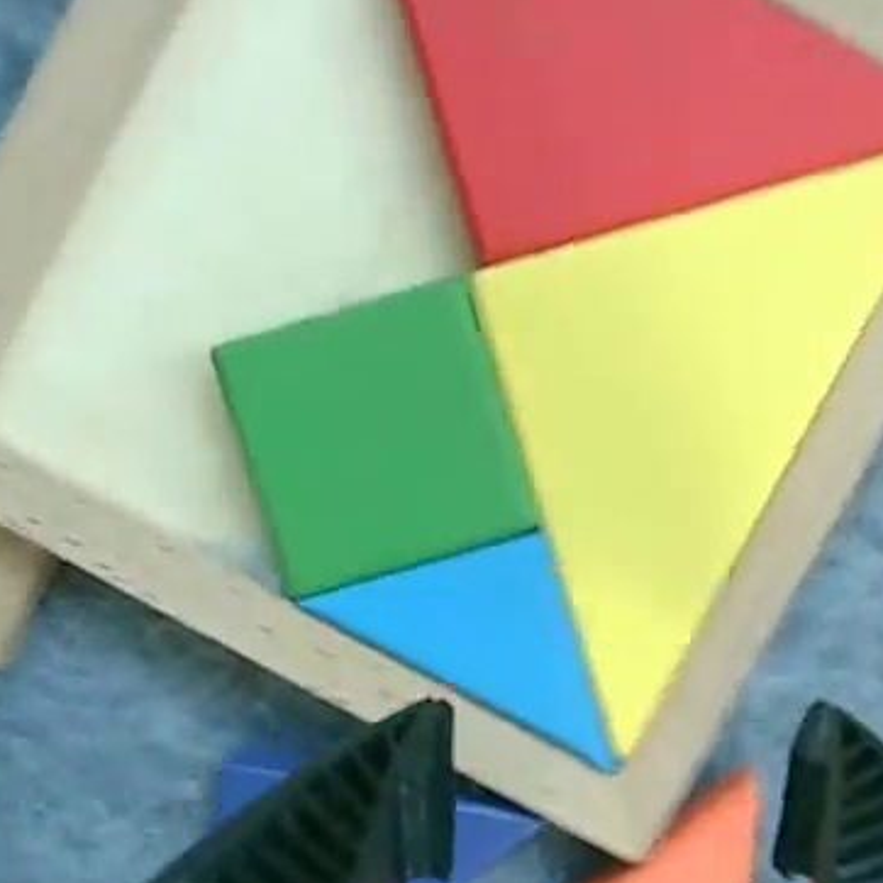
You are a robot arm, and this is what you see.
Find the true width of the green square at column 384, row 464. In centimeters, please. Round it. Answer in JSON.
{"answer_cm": 4}

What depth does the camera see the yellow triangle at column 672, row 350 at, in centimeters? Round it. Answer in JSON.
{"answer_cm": 15}

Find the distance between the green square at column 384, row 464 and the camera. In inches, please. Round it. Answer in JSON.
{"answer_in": 6}

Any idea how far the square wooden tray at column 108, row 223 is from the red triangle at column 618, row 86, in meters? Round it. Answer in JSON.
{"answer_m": 0.07}

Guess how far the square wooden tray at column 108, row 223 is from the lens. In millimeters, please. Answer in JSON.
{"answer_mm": 153}

